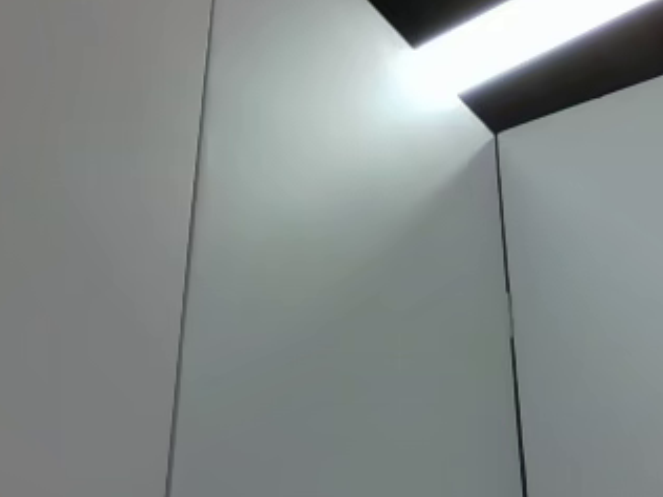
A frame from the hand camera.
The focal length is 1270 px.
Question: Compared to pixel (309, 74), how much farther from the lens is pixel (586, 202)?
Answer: 21.7 cm.

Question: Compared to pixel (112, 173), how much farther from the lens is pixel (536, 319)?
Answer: 45.2 cm.

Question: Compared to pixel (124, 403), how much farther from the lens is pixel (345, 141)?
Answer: 32.8 cm.

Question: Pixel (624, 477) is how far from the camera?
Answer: 101.7 cm.

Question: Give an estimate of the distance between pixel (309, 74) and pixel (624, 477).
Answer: 39.5 cm.

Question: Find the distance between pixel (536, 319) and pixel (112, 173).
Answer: 54.9 cm.

